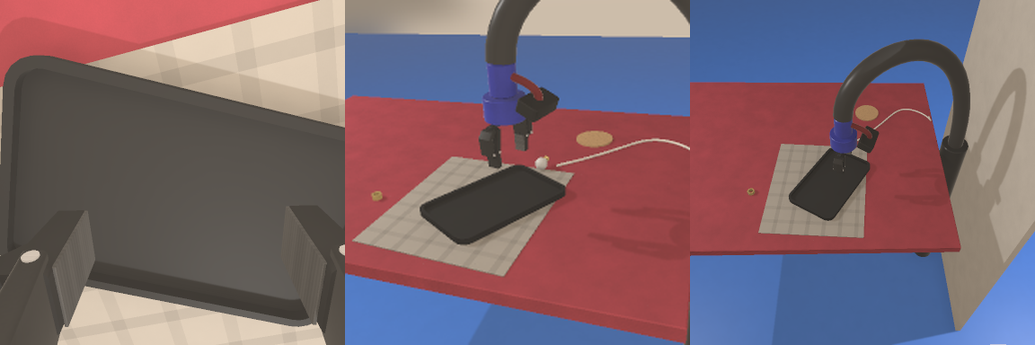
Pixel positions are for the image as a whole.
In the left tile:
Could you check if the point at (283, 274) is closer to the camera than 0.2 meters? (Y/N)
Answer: N
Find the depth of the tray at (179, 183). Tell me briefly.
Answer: The tray at (179, 183) sits 0.218 meters from the camera.
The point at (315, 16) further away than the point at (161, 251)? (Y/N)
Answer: N
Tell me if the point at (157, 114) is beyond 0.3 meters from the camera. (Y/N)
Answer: N
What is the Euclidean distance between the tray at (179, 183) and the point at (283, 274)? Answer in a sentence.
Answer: Measured in 3D, the distance from the tray at (179, 183) to the point at (283, 274) is 0.111 meters.
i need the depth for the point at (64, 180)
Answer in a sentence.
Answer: The image puts the point at (64, 180) at a depth of 0.219 meters.
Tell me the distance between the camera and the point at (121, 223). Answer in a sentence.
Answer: From the viewpoint of this photo, the point at (121, 223) is 0.231 meters away.
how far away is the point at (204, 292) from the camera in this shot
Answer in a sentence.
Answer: Seen from the camera, the point at (204, 292) lies at a depth of 0.252 meters.
